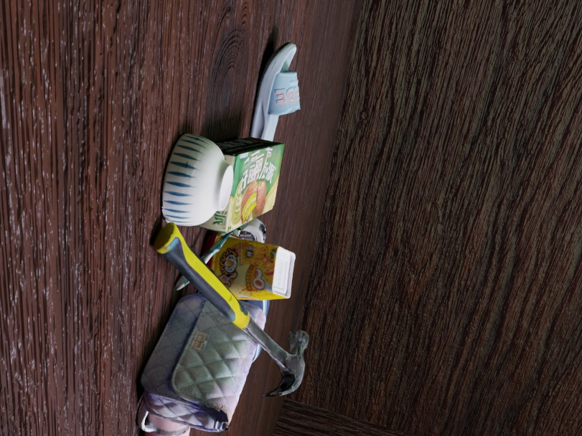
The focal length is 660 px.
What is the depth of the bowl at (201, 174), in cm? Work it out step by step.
Edge pixels: (193, 134), (193, 226)
Physical span ≈ 11.6 cm
Span in pixels = 226 - 134 = 92 px
Depth = focal length × physical span / span in pixels = 660 × 11.6 / 92 = 83.2 cm
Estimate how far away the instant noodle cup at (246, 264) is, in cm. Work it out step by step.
Edge pixels: (209, 266), (294, 266)
Physical span ≈ 13.7 cm
Span in pixels = 294 - 209 = 85 px
Depth = focal length × physical span / span in pixels = 660 × 13.7 / 85 = 106.4 cm
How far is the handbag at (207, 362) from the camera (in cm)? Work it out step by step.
Edge pixels: (200, 294), (148, 423)
Physical span ≈ 19.6 cm
Span in pixels = √((200 - 148)² + (423 - 294)²) = 139 px
Depth = focal length × physical span / span in pixels = 660 × 19.6 / 139 = 93.1 cm
